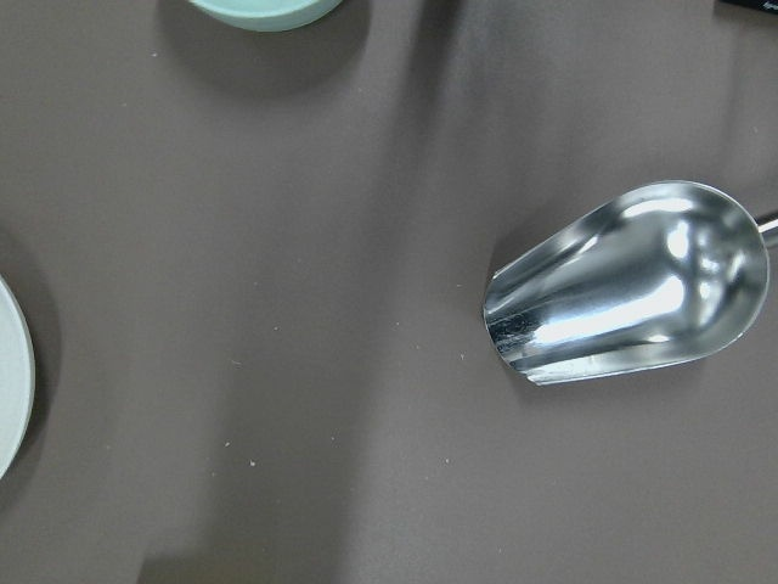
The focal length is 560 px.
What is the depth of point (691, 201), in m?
0.28
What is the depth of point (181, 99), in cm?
34.6
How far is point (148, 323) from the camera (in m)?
0.34
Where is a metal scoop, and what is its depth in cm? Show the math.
Pixel: (654, 280)
Edges: (619, 197), (647, 368)
Size in the image = √((647 − 619)² + (368 − 197)²) = 173 px
True size ≈ 9.3 cm
Depth = focal length × true size ÷ size in the image = 560 × 9.3 ÷ 173 = 30.1 cm
